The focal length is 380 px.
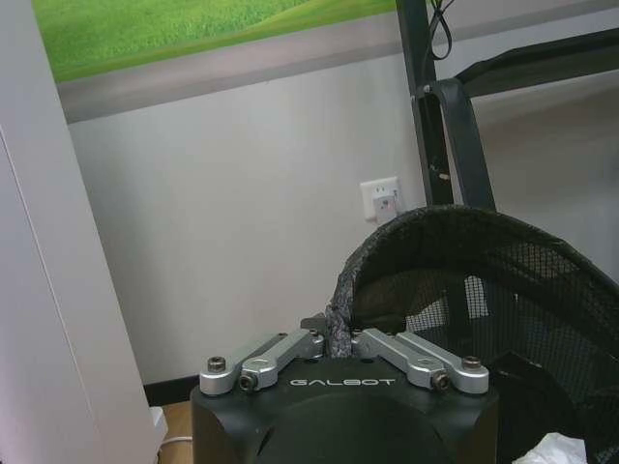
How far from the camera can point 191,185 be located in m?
0.839

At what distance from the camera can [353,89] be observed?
2.659 feet

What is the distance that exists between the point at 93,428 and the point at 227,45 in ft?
2.378

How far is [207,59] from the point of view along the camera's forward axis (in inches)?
31.32

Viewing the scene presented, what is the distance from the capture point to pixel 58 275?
0.493 metres

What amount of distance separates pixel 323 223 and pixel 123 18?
59.6cm

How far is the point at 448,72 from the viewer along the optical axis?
31.83 inches

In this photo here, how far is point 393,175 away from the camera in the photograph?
33.13 inches

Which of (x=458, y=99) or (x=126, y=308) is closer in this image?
(x=458, y=99)

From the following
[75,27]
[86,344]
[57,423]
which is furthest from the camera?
[75,27]

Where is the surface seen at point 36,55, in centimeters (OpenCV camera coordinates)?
(-39.4, -26.2, 54.5)

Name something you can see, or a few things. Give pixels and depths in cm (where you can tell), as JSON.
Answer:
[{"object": "mesh wall", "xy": [503, 291]}, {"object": "wall socket", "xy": [382, 198], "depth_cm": 81.7}]

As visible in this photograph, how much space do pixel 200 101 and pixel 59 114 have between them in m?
0.298

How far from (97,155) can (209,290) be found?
1.259 feet

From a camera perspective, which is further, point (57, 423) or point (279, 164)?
point (279, 164)

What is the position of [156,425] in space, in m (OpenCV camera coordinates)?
(-0.276, 0.340, 0.681)

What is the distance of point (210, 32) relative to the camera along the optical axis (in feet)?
2.580

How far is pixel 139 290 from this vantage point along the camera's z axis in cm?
87.7
